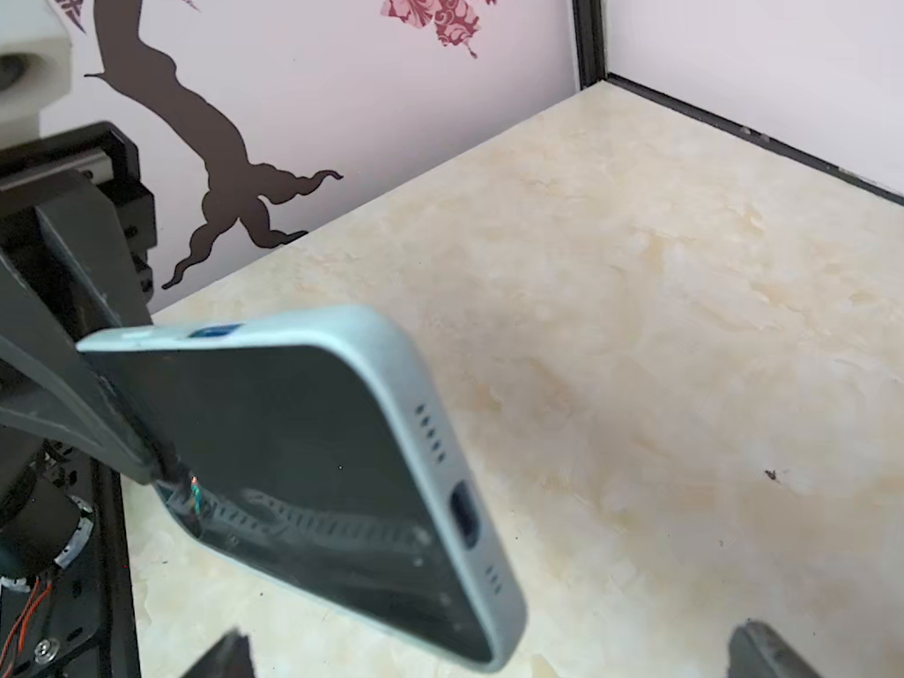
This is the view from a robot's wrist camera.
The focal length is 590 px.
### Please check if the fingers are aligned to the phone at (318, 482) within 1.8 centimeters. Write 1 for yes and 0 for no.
0

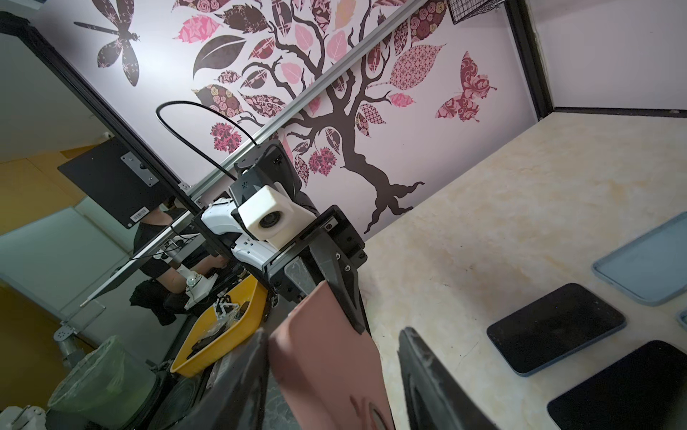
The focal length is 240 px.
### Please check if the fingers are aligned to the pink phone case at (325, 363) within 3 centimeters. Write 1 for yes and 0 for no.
1

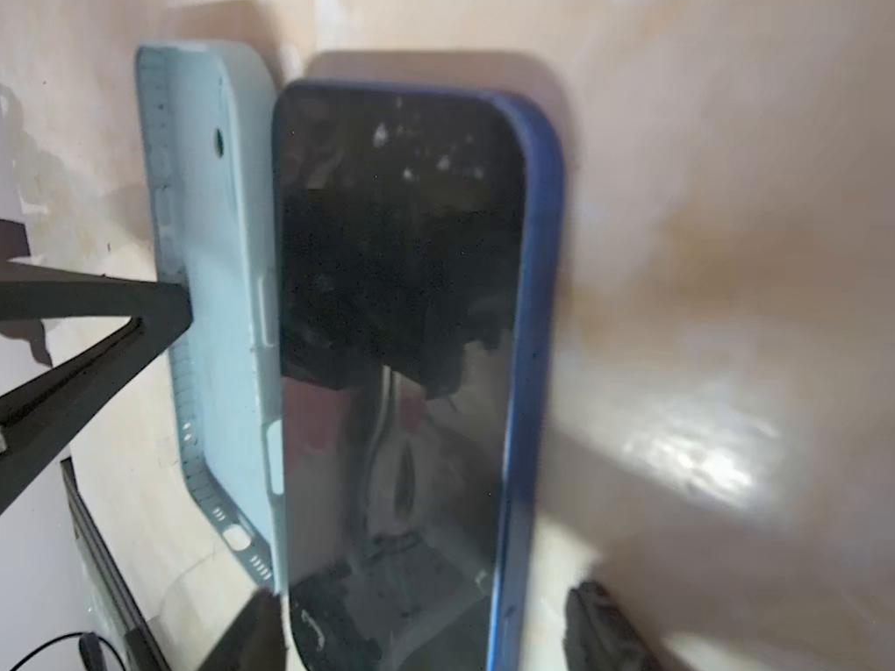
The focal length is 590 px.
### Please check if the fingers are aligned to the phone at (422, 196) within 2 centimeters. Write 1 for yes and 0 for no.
0

